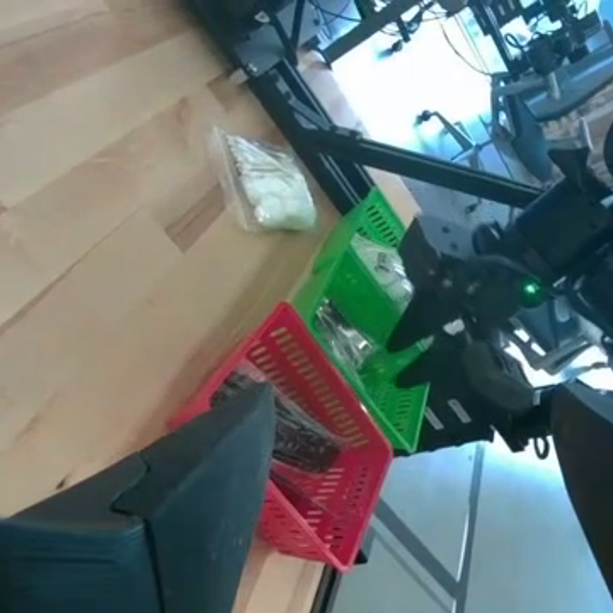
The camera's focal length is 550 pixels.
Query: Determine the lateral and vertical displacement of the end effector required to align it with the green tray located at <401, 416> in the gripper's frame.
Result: Go 0.013 m right and 0.197 m down.
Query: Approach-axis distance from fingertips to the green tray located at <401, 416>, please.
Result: Around 0.330 m to go.
